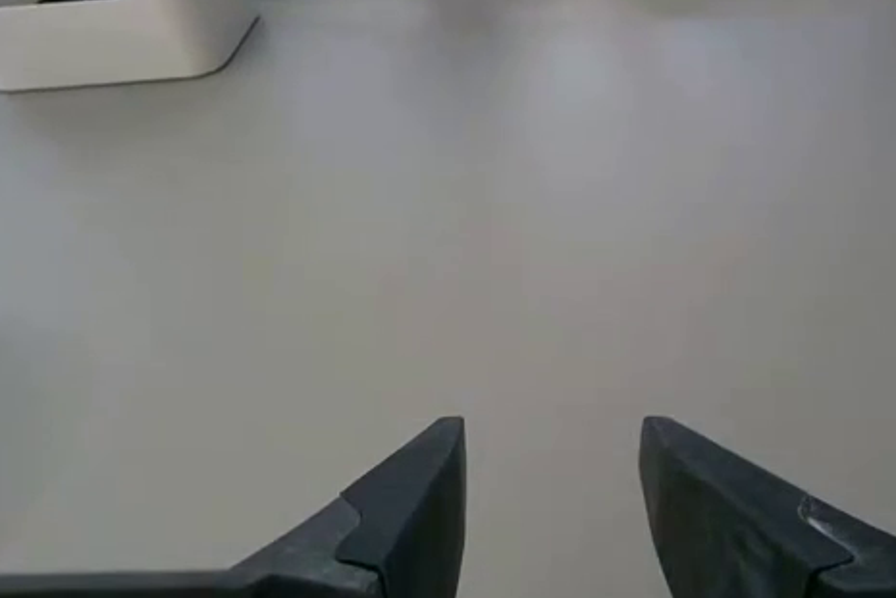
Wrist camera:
Which way to the white basket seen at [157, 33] from the tool tip, left or right? Use a full sentence.
The lateral correction needed for the white basket is to the left.
If we only count the gripper's forward direction, how far is the white basket from the fingertips? Use a full sentence.
The axial distance from the jaws to the white basket is 352 mm.
